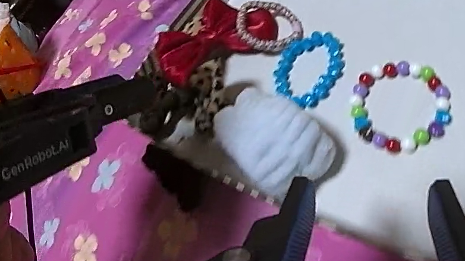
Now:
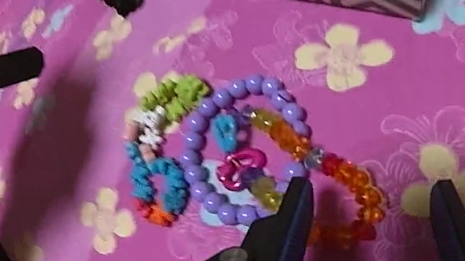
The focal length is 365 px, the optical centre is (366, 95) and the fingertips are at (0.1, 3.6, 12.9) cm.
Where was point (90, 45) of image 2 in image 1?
[153, 234]
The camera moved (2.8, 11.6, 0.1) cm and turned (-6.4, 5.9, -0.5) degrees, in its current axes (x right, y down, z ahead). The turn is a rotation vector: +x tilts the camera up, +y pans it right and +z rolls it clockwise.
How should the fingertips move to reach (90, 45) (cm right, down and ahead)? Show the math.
Match in image 1: (153, 234)
Lens distortion: too large to triangulate
Estimated depth ≈ 22.0 cm
Right of the camera ≈ -21.4 cm
Down from the camera ≈ -3.8 cm
Offset = (right, down, depth) − fingertips = (-21.4, -3.8, 22.0) − (0.1, 3.6, 12.9) = (-21.5, -7.4, 9.1) cm
Between the fingers? no
